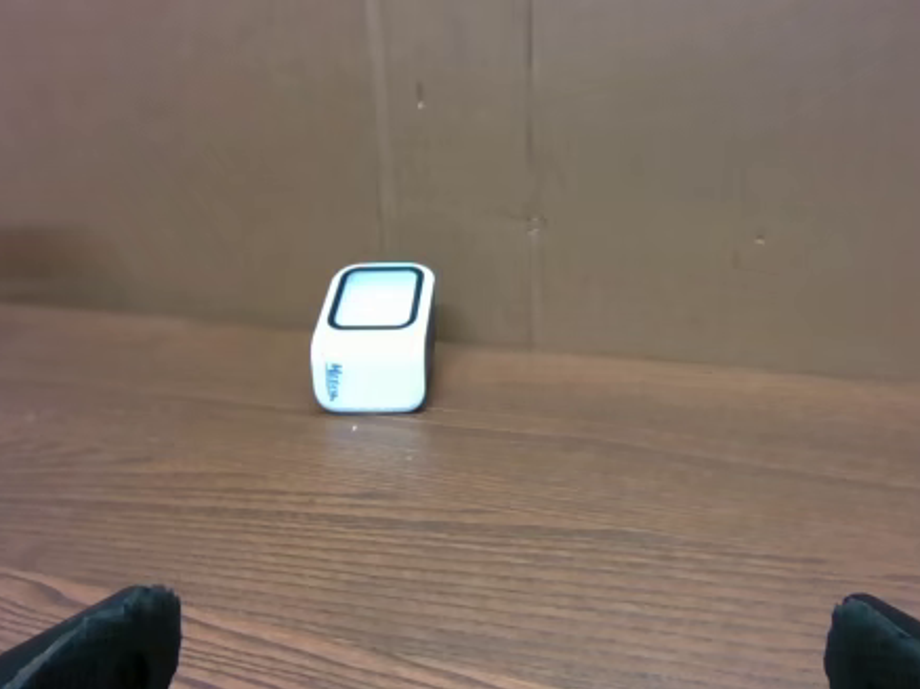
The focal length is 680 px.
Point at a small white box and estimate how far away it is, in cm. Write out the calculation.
Pixel: (372, 343)
Edges: (314, 338), (433, 338)
Size in pixels = 433 - 314 = 119 px
Physical size ~ 9.4 cm
Depth = focal length * physical size / size in pixels = 680 * 9.4 / 119 = 53.7 cm
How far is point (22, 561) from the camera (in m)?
0.390
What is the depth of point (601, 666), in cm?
31.7
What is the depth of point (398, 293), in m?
0.570
